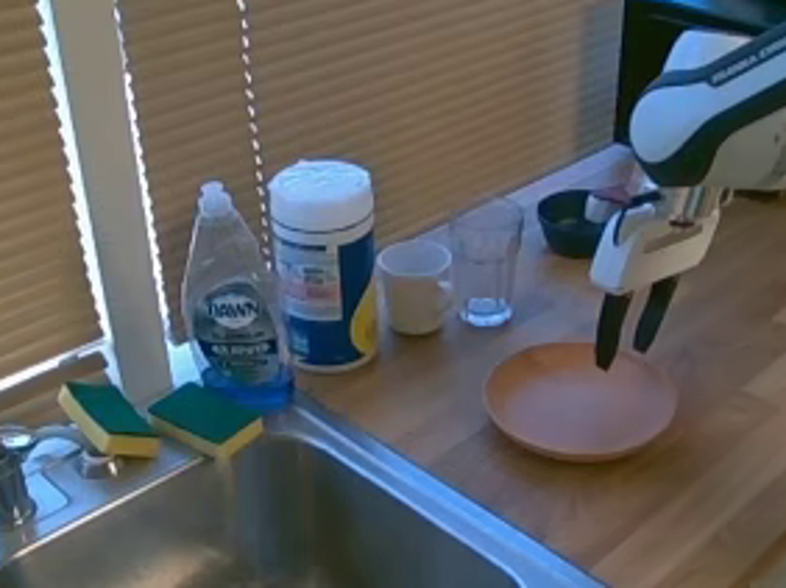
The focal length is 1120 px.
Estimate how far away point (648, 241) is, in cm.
108.5
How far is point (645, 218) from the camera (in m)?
1.060
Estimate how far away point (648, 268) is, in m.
1.105
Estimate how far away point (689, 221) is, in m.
1.110
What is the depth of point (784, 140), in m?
0.969
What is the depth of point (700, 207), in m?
1.087
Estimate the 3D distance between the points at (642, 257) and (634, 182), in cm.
7.8
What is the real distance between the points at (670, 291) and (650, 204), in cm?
14.3
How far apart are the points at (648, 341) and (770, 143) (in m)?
0.314
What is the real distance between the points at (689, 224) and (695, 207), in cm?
2.9
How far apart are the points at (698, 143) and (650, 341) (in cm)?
33.8
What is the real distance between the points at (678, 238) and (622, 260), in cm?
11.3
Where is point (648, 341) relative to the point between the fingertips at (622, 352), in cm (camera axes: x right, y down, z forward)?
3.2, -1.1, 2.4
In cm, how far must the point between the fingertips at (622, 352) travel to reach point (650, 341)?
4.2
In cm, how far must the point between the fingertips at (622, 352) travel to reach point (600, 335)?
6.1
